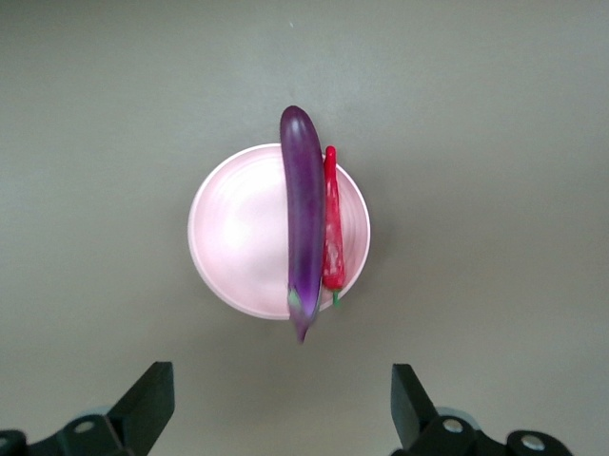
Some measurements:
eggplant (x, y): [304, 214]
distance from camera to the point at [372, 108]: 40 cm
